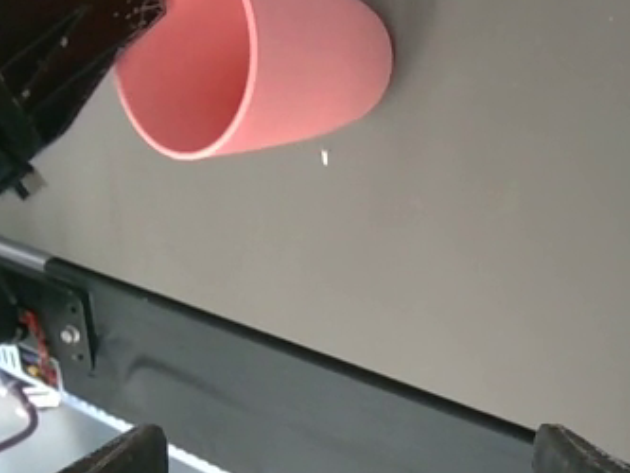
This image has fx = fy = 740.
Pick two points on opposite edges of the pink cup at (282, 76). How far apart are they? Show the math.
Physical size ~ 10.2 cm
Opposite edges: (147, 33), (374, 106)
Apparent size = sqrt((374 - 147)**2 + (106 - 33)**2) = 238 px
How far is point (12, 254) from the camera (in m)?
0.570
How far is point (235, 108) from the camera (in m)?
0.320
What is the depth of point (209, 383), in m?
0.502
